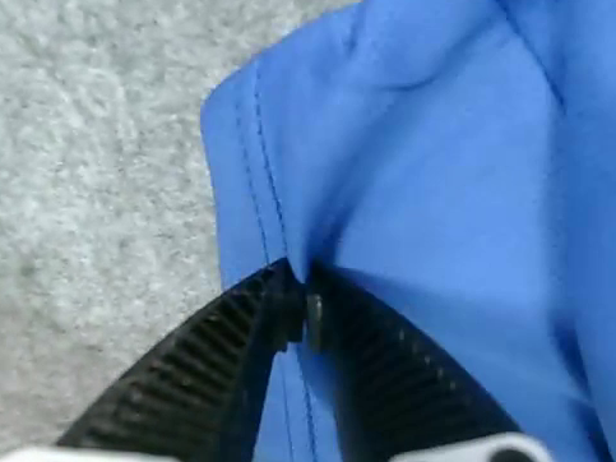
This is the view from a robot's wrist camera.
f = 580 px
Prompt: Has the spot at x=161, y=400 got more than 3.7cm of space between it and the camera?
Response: yes

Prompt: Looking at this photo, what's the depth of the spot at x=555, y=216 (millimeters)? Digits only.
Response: 107

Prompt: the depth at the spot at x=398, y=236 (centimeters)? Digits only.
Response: 11.7

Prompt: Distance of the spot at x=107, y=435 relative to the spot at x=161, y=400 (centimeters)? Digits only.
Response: 1.0

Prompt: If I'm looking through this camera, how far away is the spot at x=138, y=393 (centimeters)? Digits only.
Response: 9.3

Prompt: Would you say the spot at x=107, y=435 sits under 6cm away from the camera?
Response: no

